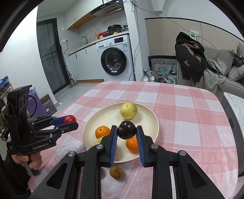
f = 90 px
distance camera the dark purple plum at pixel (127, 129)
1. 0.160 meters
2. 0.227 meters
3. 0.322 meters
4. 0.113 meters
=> 4
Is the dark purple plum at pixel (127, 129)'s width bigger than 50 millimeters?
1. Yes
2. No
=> 2
